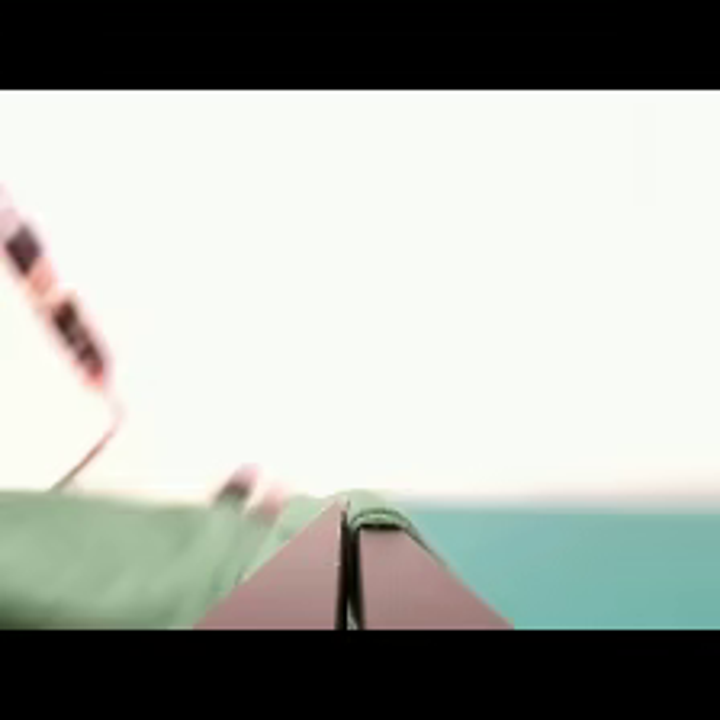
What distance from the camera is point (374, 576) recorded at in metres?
0.151

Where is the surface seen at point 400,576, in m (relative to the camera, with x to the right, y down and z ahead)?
(0.017, 0.035, 0.146)

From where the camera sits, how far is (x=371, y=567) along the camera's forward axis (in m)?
0.155

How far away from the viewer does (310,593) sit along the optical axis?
0.140m

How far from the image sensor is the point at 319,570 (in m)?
0.150

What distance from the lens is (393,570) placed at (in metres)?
0.149

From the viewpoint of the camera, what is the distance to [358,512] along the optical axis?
0.185 meters

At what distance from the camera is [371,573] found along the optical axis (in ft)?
0.502

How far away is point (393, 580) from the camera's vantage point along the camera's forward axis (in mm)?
145

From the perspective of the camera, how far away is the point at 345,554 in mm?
178
